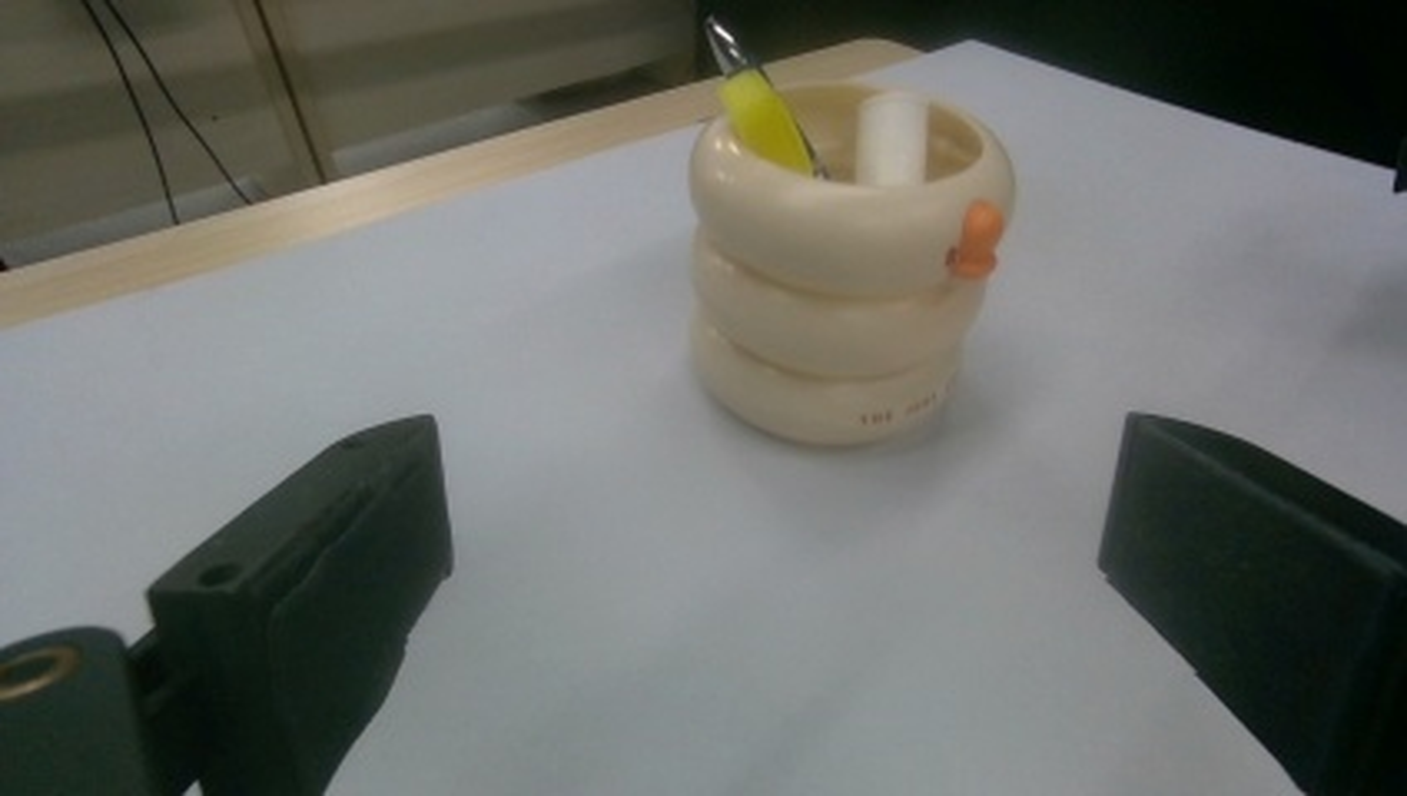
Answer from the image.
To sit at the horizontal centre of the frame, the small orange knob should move left.
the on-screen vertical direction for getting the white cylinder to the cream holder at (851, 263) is down
